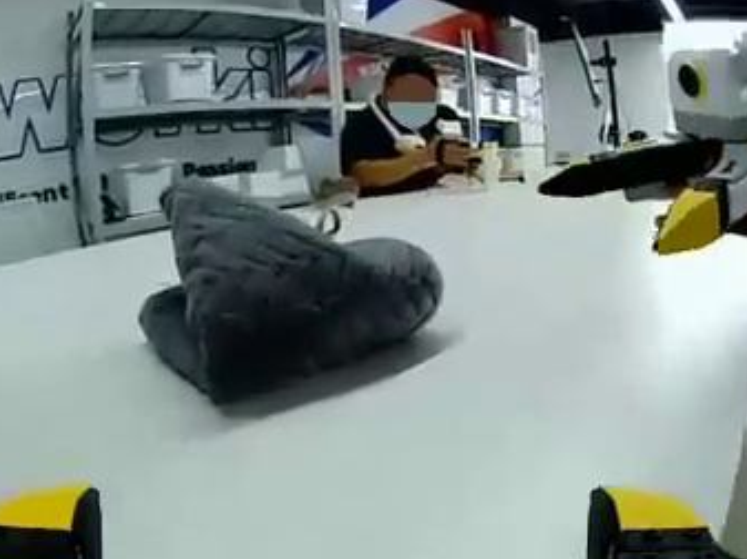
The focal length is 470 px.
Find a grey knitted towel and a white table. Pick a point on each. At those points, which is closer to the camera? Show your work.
Grey knitted towel: at (287, 309), depth ≈ 26.5 cm
White table: at (331, 500), depth ≈ 17.6 cm
Compare the depths: 17.6 < 26.5
Closer: white table
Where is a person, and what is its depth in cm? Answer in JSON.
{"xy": [408, 131], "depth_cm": 179.4}
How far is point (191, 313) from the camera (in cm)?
25.5
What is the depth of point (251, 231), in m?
0.280
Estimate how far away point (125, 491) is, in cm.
17.8
